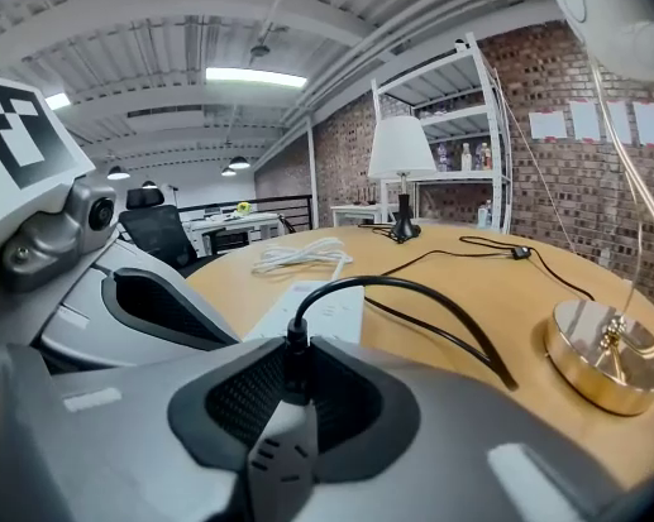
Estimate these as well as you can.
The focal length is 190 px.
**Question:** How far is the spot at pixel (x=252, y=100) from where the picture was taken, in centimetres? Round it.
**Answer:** 198 cm

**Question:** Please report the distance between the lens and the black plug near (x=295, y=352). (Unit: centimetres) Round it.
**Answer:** 10 cm

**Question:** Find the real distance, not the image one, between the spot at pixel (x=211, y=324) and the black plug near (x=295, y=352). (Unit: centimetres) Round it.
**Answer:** 5 cm

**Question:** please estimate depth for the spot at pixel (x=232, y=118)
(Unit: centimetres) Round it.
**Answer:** 233 cm

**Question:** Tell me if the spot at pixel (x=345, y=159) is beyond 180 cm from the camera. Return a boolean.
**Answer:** True

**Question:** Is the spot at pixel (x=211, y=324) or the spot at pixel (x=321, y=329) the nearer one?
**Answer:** The spot at pixel (x=211, y=324)

